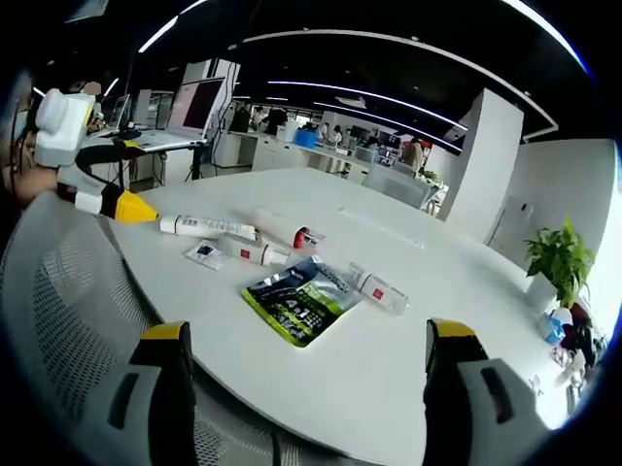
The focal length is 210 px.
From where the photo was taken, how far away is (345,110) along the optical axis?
15.354 ft

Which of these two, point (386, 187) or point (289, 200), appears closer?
point (289, 200)

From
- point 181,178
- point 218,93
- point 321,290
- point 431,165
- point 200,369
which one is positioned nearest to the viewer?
point 200,369

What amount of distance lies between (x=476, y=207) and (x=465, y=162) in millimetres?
587

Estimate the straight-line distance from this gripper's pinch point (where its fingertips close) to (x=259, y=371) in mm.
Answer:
112

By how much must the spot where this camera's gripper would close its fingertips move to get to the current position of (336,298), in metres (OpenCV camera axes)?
(0.030, 0.042, 0.165)

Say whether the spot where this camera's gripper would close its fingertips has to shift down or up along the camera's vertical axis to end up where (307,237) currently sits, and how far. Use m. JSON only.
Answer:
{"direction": "up", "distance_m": 0.047}

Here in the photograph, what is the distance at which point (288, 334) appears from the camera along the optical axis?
21.7 cm

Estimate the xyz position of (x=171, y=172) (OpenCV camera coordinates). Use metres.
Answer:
(-1.476, -0.653, 1.777)

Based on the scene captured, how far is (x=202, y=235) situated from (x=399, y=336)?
14.38 inches

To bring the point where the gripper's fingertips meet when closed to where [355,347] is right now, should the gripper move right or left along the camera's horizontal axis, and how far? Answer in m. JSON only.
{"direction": "right", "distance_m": 0.046}

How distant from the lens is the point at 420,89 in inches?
103.37

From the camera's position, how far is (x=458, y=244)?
710 mm

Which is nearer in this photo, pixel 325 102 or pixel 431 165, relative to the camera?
pixel 431 165

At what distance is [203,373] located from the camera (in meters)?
0.150

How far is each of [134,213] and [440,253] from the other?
0.722 metres

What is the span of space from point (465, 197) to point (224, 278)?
8.945 ft

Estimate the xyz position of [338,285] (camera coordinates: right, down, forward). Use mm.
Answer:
(48, 85, 320)

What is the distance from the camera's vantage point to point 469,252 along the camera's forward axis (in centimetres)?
65.6

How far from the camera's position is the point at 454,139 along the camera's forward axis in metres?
3.605

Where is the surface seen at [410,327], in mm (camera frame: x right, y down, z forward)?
(157, 147, 264)

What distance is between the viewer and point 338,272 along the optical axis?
13.84 inches

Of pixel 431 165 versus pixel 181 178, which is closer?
pixel 181 178

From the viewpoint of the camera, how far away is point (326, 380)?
0.573 feet

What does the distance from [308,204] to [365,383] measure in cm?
53.0

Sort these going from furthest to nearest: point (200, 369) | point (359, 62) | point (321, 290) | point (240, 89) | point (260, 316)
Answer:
point (240, 89), point (359, 62), point (321, 290), point (260, 316), point (200, 369)

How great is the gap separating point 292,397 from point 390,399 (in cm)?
10.9
